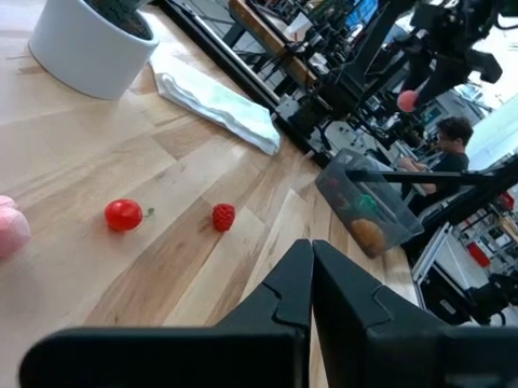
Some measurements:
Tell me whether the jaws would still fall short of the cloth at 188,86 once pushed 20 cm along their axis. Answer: yes
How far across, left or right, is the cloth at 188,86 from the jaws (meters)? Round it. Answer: Should be 0.15 m left.
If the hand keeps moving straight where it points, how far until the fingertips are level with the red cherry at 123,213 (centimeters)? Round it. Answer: The red cherry at 123,213: 14 cm.
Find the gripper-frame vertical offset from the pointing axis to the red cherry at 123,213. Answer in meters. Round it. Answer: You'd move 0.04 m down.
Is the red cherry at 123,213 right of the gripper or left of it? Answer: I'd say left.
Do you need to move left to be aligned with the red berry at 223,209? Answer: yes
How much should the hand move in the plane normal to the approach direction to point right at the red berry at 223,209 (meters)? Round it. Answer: Move the gripper 0.07 m left and 0.08 m down.
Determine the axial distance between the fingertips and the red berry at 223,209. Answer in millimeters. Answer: Still 227 mm.
